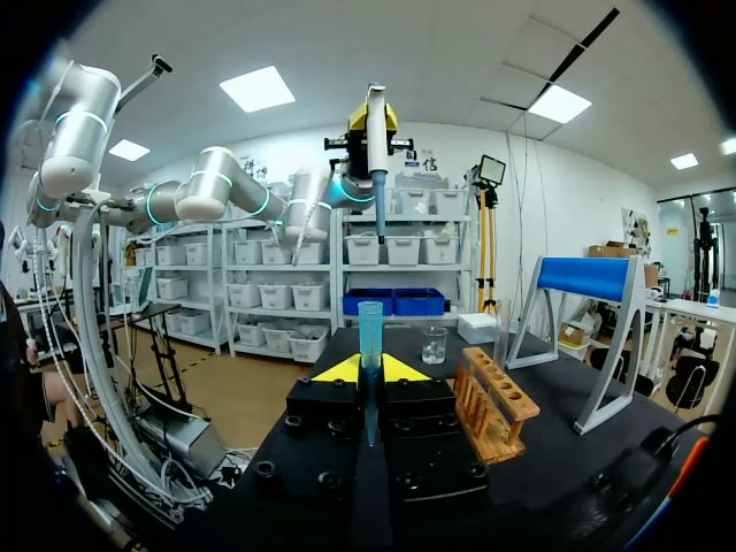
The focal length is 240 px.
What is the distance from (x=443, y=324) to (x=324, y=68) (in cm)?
272.3

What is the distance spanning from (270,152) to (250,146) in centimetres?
37.1

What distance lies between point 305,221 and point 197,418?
101.6cm

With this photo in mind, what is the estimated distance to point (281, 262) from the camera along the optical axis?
213.2cm

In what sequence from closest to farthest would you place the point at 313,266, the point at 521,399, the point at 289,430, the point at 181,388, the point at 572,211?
the point at 289,430 → the point at 521,399 → the point at 181,388 → the point at 313,266 → the point at 572,211

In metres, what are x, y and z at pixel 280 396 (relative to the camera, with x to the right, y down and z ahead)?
(-0.692, 0.955, 1.533)

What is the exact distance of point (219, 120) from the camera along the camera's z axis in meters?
2.017

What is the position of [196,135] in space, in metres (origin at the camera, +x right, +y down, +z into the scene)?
(-2.303, -1.733, 2.171)

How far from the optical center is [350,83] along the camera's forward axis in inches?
69.84

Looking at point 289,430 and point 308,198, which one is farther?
point 308,198

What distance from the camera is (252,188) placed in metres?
0.619

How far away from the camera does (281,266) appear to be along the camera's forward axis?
2056 millimetres

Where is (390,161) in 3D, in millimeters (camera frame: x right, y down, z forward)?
(194, -1178, 2501)

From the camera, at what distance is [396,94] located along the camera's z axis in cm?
195.7

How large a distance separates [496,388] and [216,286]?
3.076 m

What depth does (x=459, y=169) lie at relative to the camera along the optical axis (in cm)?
246.3

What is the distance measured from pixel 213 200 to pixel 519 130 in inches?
128.73

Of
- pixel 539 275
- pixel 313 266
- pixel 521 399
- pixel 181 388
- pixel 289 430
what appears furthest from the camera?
pixel 313 266

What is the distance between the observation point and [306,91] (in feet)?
6.041

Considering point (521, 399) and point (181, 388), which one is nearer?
point (521, 399)

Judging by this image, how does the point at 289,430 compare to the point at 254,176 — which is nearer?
the point at 289,430

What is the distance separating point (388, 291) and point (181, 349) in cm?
252.2

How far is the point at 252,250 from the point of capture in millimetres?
2126
